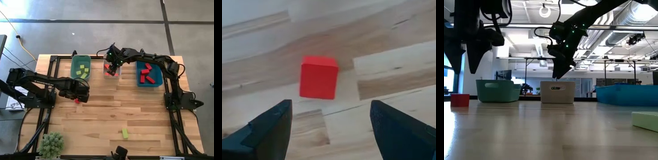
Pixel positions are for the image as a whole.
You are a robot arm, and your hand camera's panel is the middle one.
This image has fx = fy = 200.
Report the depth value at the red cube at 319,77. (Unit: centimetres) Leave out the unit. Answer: 15.6
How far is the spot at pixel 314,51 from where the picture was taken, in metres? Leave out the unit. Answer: 0.175
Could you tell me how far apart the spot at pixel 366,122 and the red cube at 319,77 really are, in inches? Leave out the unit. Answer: 3.1
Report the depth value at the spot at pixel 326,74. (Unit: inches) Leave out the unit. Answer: 6.1
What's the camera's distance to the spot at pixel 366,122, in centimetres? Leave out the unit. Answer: 20.2
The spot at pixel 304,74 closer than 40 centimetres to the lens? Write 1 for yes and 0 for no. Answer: 1
